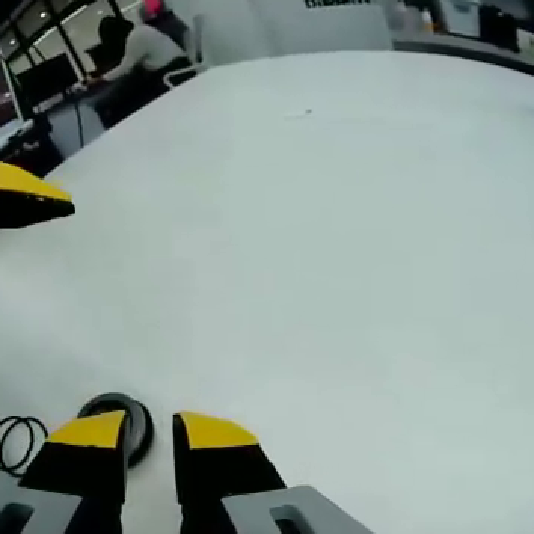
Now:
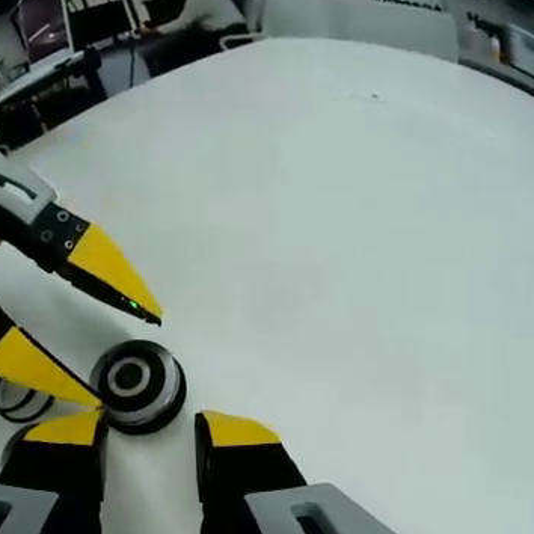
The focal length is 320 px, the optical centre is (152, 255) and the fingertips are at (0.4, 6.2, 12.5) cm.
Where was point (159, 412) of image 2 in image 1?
[131, 450]
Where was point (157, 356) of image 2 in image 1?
[126, 405]
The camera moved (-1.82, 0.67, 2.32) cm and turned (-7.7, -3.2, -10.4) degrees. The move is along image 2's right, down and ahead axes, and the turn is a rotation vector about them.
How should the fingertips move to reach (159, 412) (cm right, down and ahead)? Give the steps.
In image 1: (131, 450)
Lens distortion: too large to triangulate
Estimated depth ≈ 11.9 cm
Right of the camera ≈ 0.3 cm
Down from the camera ≈ 6.4 cm
Offset = (right, down, depth) - fingertips = (0.3, 6.4, 11.9) - (0.4, 6.2, 12.5) = (-0.1, 0.2, -0.6) cm
Between the fingers? yes
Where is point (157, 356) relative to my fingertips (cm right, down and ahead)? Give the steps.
In image 1: (126, 405)
Lens distortion: too large to triangulate
Estimated depth ≈ 13.4 cm
Right of the camera ≈ 0.2 cm
Down from the camera ≈ 4.4 cm
Offset = (right, down, depth) - fingertips = (0.2, 4.4, 13.4) - (0.4, 6.2, 12.5) = (-0.2, -1.8, 0.9) cm
Between the fingers? maybe
